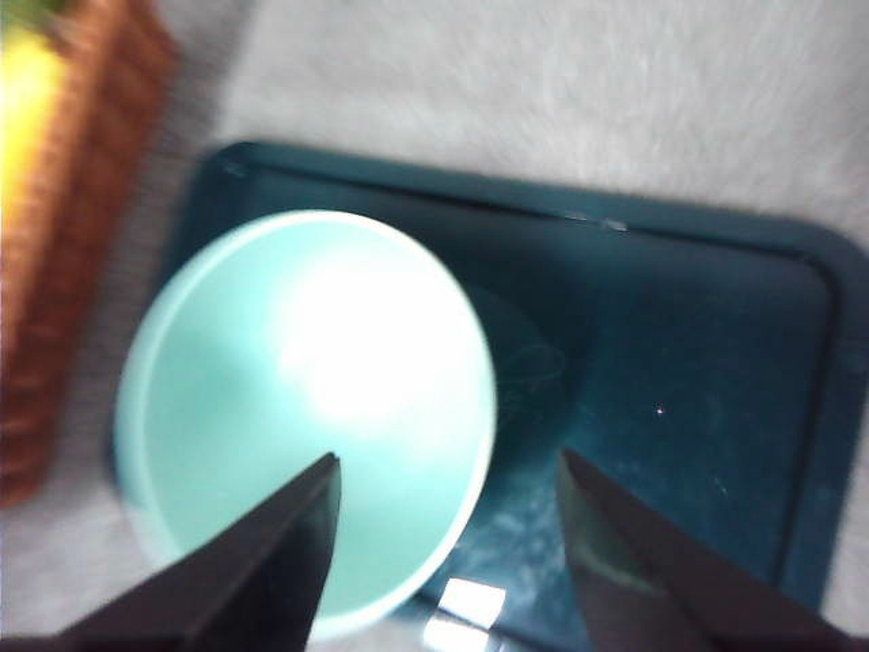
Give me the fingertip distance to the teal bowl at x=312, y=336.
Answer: 12.5 cm
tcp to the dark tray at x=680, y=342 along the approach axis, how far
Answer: 8.2 cm
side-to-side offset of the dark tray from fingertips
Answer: Right: 7.7 cm
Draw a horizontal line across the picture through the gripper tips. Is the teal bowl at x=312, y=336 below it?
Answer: No
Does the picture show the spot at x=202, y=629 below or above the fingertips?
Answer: Below
